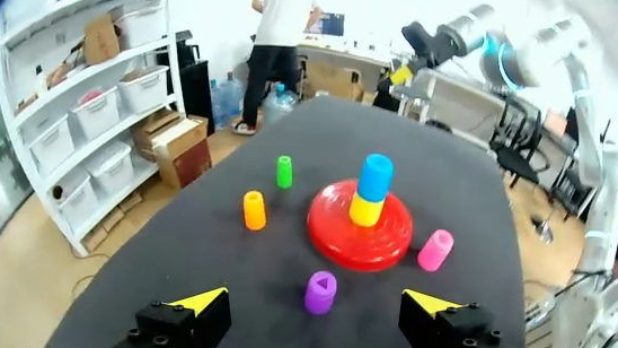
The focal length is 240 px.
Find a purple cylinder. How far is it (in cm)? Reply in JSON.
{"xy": [323, 284], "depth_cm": 26.7}
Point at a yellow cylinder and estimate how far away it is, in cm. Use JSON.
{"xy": [365, 212], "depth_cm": 35.4}
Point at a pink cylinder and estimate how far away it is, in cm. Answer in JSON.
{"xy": [440, 242], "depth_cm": 33.5}
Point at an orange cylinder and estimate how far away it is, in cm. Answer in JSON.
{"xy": [255, 214], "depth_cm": 35.3}
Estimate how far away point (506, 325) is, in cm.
26.4
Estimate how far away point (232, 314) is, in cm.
26.6
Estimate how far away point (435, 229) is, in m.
0.409
